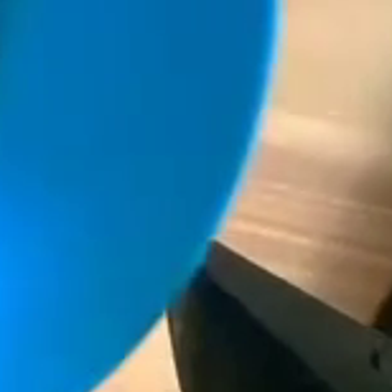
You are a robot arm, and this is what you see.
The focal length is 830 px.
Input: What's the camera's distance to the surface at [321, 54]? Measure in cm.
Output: The camera is 17.2 cm from the surface at [321, 54].
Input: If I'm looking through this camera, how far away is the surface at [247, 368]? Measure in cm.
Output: It's about 8.5 cm away.
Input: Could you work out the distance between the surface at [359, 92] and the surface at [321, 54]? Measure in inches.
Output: Estimated: 0.6 in.
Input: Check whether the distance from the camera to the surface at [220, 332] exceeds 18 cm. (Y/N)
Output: N
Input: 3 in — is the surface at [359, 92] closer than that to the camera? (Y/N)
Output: N
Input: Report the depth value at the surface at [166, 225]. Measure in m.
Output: 0.105 m.
